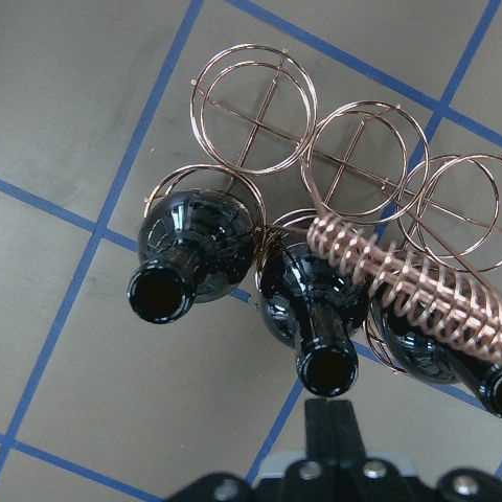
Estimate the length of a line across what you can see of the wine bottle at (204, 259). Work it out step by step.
Physical span ≈ 6.7 cm
Opposite edges: (139, 247), (247, 268)
Span in pixels = √((247 − 139)² + (268 − 247)²) = 110 px
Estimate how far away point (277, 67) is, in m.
0.428
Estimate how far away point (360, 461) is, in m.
0.117
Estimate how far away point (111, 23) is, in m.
0.419
